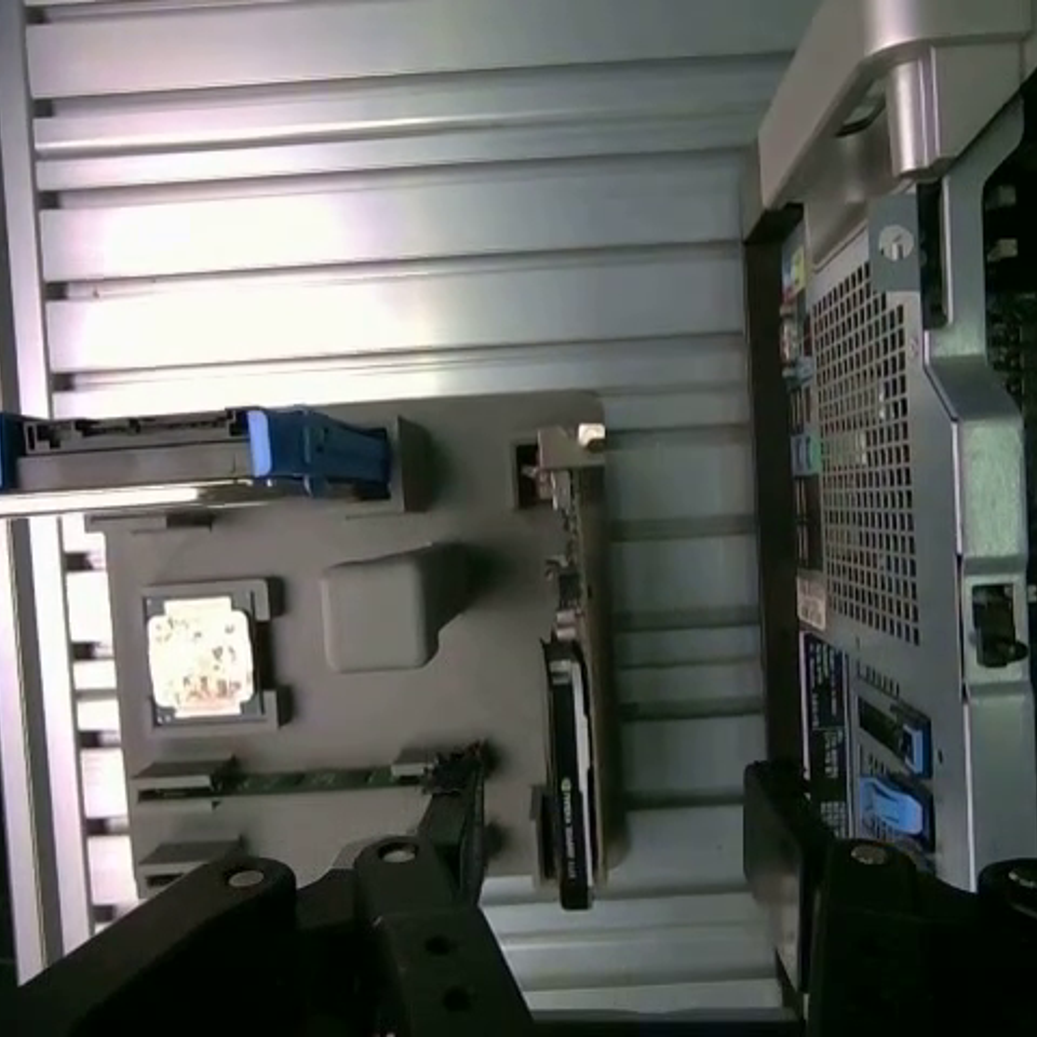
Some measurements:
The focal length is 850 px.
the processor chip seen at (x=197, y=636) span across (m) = 0.04
